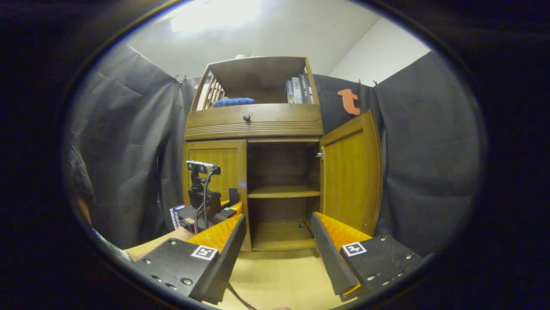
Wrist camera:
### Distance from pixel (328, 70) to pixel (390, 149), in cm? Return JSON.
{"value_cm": 237.0}

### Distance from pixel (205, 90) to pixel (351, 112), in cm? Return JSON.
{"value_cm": 109.2}

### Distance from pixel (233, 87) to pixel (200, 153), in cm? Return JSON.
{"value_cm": 71.3}

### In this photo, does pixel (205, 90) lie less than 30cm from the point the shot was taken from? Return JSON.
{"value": false}

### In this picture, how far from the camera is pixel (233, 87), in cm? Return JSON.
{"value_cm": 87.4}

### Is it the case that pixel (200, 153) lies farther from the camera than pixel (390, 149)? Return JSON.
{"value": false}

